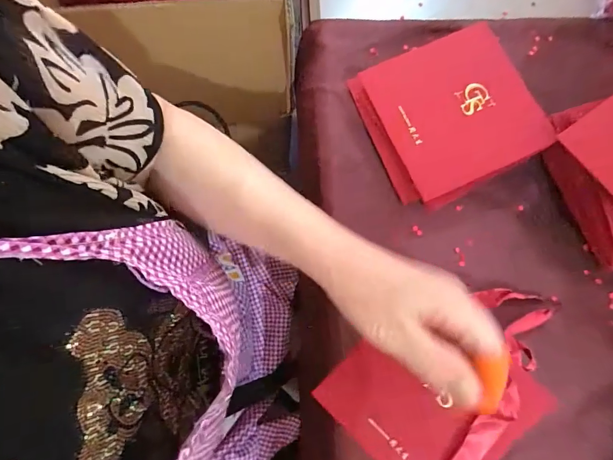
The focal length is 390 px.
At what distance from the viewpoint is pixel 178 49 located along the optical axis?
1.589 feet

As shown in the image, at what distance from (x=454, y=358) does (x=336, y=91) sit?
29.8 cm

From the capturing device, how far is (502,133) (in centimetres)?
35.8

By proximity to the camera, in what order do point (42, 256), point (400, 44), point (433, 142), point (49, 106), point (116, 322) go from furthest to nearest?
point (400, 44) > point (433, 142) > point (116, 322) > point (49, 106) > point (42, 256)

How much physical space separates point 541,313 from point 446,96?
219 millimetres

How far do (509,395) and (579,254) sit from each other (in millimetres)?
164

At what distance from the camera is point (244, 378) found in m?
0.454

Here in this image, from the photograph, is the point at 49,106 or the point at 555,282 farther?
the point at 555,282

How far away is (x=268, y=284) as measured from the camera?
0.528 metres

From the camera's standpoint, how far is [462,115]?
14.29 inches

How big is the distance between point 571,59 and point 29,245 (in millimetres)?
525

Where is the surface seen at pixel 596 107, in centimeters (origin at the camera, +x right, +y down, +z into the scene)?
(25.2, -10.6, 33.7)

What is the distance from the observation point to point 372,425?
1.066 feet

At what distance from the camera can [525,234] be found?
382mm

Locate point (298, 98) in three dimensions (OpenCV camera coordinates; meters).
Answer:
(-0.009, -0.144, 0.423)

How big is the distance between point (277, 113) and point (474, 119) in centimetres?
24.6

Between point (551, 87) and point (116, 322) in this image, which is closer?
point (116, 322)

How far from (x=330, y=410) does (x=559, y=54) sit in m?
0.444

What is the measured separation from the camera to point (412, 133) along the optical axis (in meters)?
0.361

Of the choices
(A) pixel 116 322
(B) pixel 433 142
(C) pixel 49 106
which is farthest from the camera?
(B) pixel 433 142

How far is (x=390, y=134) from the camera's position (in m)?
0.365

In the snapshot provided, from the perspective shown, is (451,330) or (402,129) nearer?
(451,330)

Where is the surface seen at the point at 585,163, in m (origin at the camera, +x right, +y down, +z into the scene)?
(0.239, -0.057, 0.331)
